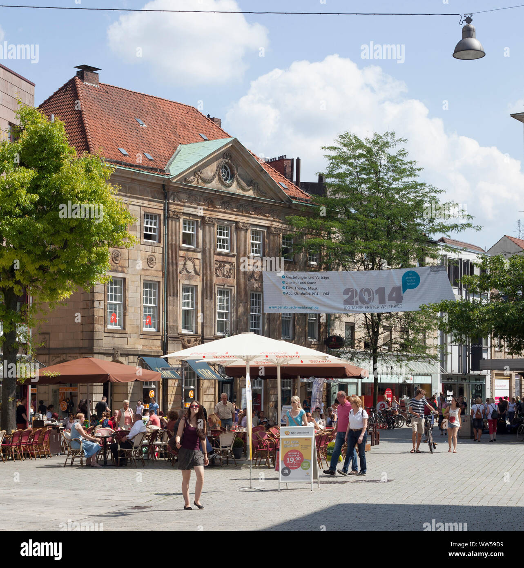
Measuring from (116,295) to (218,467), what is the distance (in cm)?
1797

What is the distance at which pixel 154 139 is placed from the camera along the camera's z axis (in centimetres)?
4338

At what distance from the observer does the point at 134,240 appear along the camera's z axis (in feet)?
91.1

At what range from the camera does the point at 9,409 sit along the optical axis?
2475 cm

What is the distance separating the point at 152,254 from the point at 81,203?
14738mm

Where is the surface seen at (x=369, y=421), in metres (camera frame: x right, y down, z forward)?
(3.82, 4.90, 30.83)

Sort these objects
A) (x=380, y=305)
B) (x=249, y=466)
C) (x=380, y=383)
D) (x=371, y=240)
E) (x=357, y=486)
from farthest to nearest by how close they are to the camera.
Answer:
(x=380, y=383), (x=371, y=240), (x=380, y=305), (x=249, y=466), (x=357, y=486)

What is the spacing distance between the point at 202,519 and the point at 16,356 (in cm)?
1469

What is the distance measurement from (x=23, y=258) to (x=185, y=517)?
551 inches

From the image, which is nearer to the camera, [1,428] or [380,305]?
[1,428]

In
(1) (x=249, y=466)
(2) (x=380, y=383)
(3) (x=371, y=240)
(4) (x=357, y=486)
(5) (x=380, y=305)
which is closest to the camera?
(4) (x=357, y=486)

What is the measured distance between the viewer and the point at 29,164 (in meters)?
25.2

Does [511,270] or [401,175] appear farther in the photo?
[401,175]

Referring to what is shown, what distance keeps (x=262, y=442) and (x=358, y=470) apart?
2.50m

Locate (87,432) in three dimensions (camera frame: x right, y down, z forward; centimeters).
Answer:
(-496, 421, 2456)

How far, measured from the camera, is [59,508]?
13289mm

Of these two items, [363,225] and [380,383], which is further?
[380,383]

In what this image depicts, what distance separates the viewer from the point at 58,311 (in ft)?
126

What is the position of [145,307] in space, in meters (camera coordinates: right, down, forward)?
(-5.35, 1.09, 39.56)

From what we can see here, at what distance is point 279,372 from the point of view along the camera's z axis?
2141cm

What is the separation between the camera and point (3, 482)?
17328 millimetres

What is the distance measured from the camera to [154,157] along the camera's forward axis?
137 feet

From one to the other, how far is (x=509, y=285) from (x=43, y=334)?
20.2 meters
